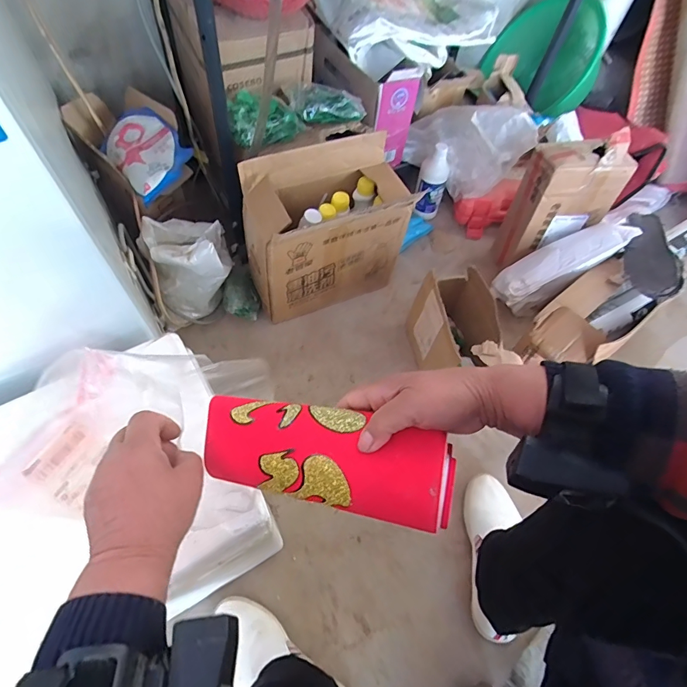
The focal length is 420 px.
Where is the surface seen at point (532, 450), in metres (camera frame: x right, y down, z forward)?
(0.128, 0.073, 0.284)

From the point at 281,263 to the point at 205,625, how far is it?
1.776 ft

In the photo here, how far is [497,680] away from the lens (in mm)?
558

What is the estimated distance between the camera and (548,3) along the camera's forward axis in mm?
1141

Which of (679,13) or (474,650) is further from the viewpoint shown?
(679,13)

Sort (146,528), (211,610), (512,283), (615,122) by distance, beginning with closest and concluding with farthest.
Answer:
(146,528) < (211,610) < (512,283) < (615,122)

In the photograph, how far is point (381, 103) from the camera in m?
0.831

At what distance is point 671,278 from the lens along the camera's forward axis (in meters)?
0.737

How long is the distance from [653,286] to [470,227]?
16.33 inches

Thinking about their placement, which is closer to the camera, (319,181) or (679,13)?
(319,181)

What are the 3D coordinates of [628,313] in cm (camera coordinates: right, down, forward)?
(52.1, -5.4, 76.5)

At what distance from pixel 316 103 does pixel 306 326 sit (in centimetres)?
41.3

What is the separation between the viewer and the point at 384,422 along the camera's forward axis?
305 millimetres

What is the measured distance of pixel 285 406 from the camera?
1.132 feet

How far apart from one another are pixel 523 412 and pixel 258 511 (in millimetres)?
305

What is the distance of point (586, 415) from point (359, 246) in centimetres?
53.4

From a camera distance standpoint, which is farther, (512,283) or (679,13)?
(679,13)

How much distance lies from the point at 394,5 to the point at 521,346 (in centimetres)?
80.0

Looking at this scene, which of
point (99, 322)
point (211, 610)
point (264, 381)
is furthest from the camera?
point (99, 322)

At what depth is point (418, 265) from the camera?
0.923m

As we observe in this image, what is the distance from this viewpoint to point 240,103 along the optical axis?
28.74 inches

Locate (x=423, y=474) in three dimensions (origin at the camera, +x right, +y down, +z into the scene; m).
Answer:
(0.059, 0.095, 0.304)

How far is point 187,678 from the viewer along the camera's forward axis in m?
0.215
